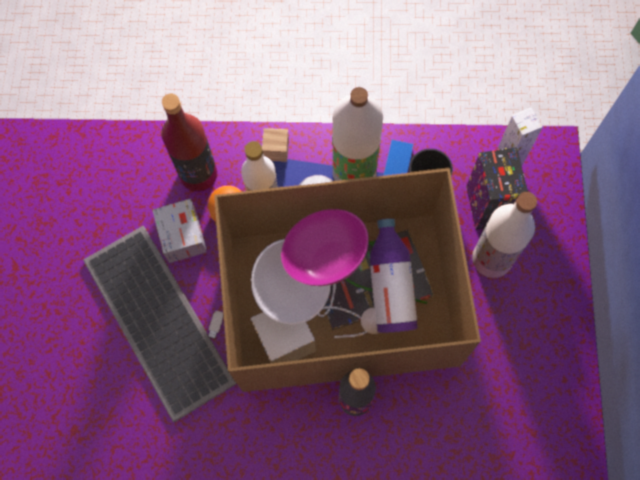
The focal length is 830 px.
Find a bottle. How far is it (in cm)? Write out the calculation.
Position in the image: (392, 281)
Opposite edges: (385, 219), (397, 330)
Apparent span = √((397 − 385)² + (330 − 219)²) = 112 px
Real span ≈ 19.3 cm
Depth = focal length × real span / apparent span = 830 × 19.3 / 112 = 143.0 cm
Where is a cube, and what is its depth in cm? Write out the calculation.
Position in the image: (275, 144)
Opposite edges: (274, 160), (276, 129)
Apparent span = √((276 − 274)² + (160 − 129)²) = 31 px
Real span ≈ 6.1 cm
Depth = focal length × real span / apparent span = 830 × 6.1 / 31 = 163.3 cm
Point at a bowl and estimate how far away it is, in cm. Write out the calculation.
Position in the image: (284, 290)
Opposite edges: (258, 259), (313, 315)
Apparent span = √((313 − 258)² + (315 − 259)²) = 78 px
Real span ≈ 13.8 cm
Depth = focal length × real span / apparent span = 830 × 13.8 / 78 = 146.8 cm
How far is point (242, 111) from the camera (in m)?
2.45
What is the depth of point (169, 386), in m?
1.50
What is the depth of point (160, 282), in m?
1.57
